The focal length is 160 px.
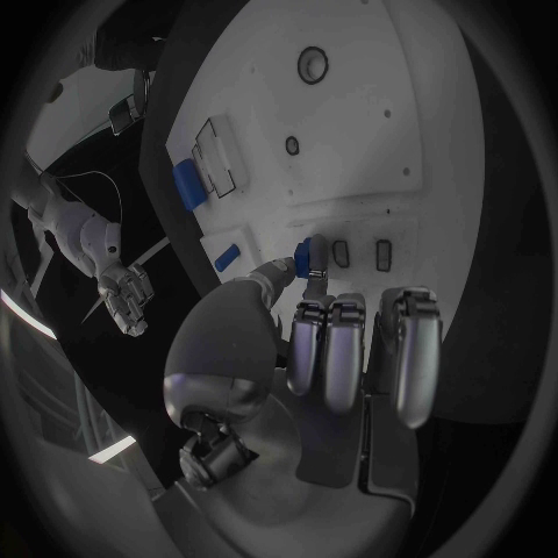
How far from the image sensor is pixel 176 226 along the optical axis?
0.408 meters

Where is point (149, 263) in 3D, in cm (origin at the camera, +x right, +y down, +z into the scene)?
(-123.1, -12.3, 117.6)

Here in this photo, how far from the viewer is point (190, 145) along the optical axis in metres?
0.176

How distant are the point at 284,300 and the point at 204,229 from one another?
0.192m

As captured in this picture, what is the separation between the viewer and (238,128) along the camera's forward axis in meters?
0.128

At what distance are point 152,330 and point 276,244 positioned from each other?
145.6cm

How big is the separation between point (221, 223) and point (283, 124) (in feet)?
0.565

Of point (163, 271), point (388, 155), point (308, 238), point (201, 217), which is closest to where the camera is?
point (388, 155)

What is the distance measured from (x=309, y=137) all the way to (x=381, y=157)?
0.051m

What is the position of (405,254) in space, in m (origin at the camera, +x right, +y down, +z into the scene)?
(0.093, -0.016, 0.098)

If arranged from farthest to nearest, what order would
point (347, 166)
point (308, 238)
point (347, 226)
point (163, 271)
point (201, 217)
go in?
point (163, 271)
point (201, 217)
point (308, 238)
point (347, 226)
point (347, 166)

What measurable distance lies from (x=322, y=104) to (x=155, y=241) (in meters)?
1.748

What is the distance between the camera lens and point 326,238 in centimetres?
13.7

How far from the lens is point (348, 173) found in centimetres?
9.6

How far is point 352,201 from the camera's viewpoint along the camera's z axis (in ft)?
0.368

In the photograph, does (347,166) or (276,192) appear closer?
(347,166)

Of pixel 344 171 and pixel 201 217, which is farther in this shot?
pixel 201 217

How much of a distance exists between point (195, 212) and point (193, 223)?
64 mm

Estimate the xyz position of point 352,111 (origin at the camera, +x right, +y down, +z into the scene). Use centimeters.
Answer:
(4.4, -8.3, 7.0)

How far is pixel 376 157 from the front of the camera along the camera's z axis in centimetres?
7.9

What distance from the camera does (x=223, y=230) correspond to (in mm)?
236

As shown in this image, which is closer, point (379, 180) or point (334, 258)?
point (379, 180)

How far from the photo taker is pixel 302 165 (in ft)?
0.365
